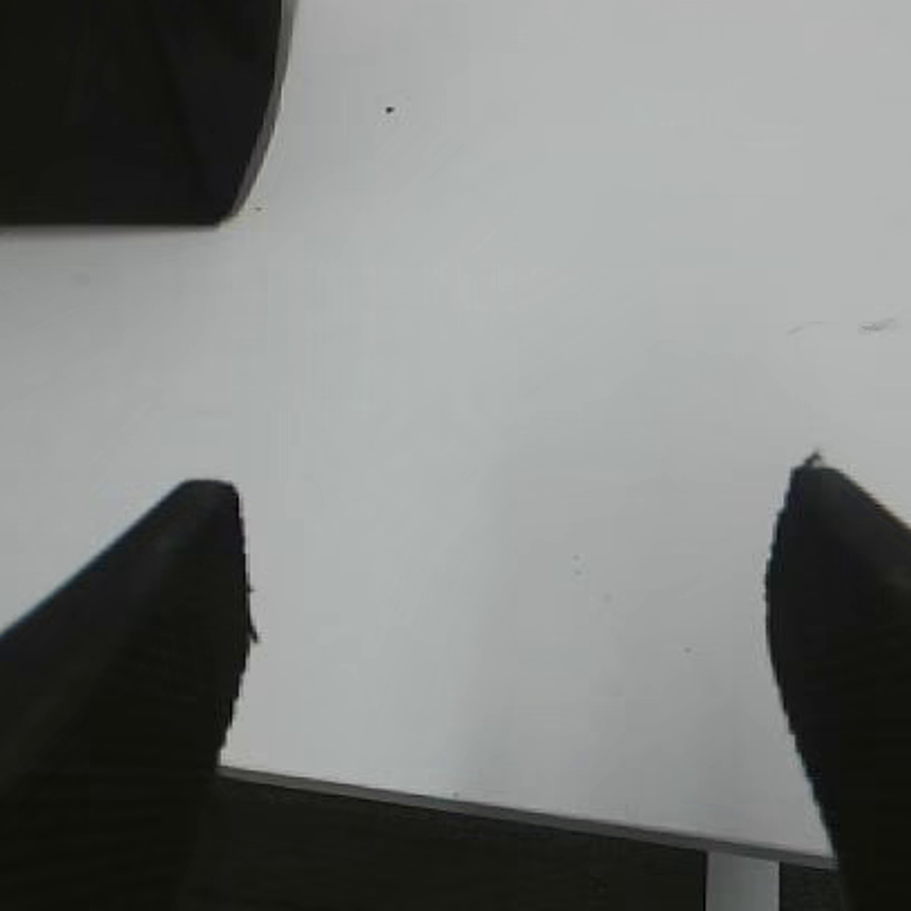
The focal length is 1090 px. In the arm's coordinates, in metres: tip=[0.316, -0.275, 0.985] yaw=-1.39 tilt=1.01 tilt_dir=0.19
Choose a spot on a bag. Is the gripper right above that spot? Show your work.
Bag: at (52, 41)
Going straight down, the gripper lands at: (511, 863)
Error right in the image: about -0.148 m
Error up in the image: about 0.240 m
Image right, in the arm's axes = (cos(yaw), sin(yaw)) = (cos(-1.39), sin(-1.39)) = (0.180, -0.984)
Image up, in the arm's axes = (-sin(yaw), cos(yaw)) = (0.984, 0.180)
Move = error right * image right + error up * image up = -0.148 * (0.180, -0.984) + 0.240 * (0.984, 0.180) = (0.210, 0.189) m
Goal = tip + move = (0.316, -0.275) + (0.210, 0.189) = (0.526, -0.086) m
Length of the move = sqrt(0.210^2 + 0.189^2) = 0.283 m
Lined up (within 0.02 m)? 0.283 >= 0.02, so no
